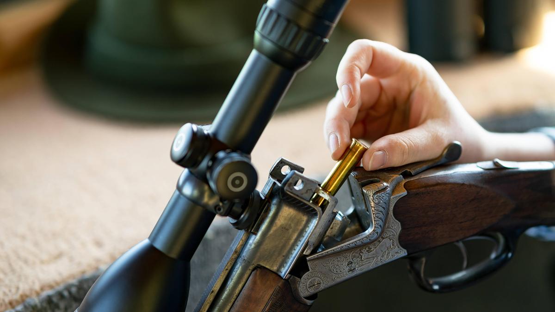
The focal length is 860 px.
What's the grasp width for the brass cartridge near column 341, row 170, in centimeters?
1.0
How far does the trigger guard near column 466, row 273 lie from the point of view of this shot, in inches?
24.9
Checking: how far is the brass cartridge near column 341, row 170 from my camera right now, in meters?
0.540
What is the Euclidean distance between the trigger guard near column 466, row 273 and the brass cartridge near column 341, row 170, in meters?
0.156
